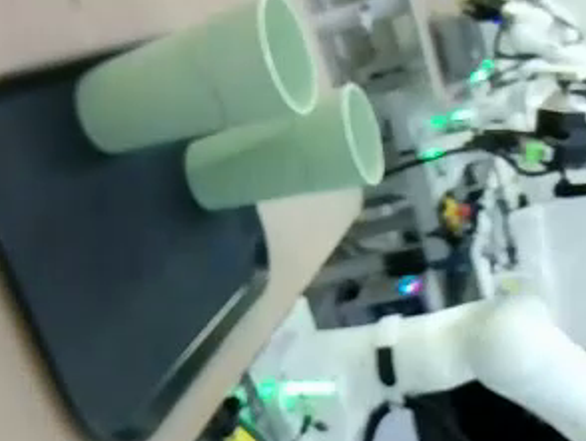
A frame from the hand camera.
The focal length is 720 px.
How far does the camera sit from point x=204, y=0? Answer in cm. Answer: 74.3
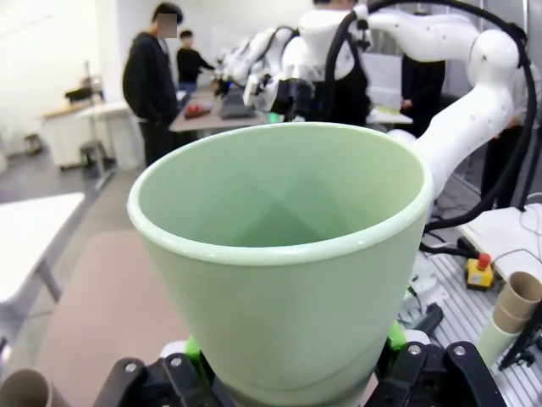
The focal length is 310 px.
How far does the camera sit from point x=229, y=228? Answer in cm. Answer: 11.9
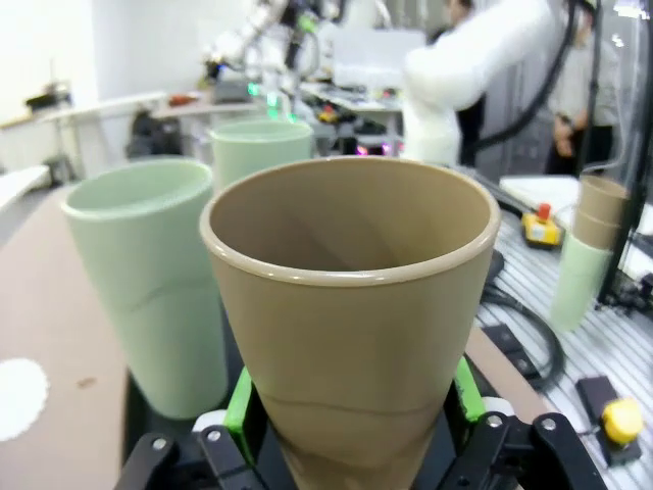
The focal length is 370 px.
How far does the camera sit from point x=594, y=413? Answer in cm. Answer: 36.4
